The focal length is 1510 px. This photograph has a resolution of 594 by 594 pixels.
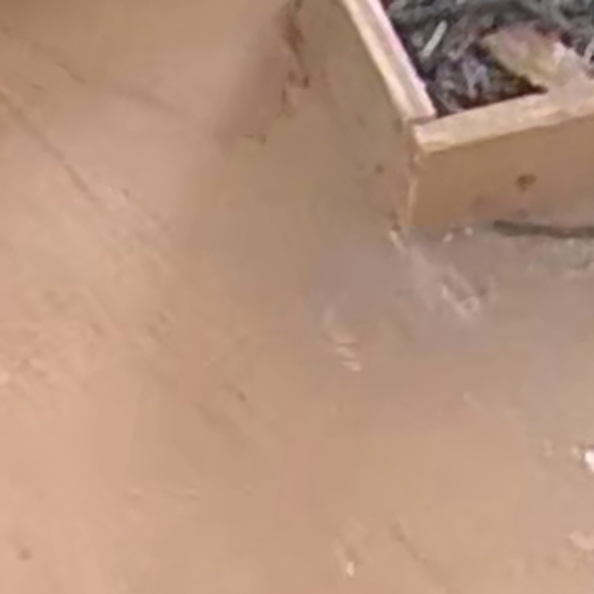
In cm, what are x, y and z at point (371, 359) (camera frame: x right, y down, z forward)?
(1.8, 1.5, 36.3)

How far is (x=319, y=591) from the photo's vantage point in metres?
0.333

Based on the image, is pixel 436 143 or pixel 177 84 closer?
pixel 436 143

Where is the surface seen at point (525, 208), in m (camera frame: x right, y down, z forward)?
(0.056, -0.022, 0.380)

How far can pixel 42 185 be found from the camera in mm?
385

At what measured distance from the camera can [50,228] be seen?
0.377 metres

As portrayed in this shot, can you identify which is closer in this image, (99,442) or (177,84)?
(99,442)

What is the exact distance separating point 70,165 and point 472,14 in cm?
10.9

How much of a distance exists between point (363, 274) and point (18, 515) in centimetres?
10.1

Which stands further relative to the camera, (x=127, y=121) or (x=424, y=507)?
(x=127, y=121)

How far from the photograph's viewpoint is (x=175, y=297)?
36.6 centimetres

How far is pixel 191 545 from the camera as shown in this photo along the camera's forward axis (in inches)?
13.16

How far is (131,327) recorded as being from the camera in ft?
1.190

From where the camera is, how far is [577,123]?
36.1 cm

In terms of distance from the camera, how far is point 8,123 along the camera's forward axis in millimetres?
398

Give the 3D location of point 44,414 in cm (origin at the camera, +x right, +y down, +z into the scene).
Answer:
(-5.9, 2.7, 35.0)

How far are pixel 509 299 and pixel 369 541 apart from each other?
0.239 feet

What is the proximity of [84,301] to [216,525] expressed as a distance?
0.219 ft

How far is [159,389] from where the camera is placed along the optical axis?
13.92 inches

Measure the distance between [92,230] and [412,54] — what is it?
0.299ft

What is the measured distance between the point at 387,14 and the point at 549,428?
10.9 cm
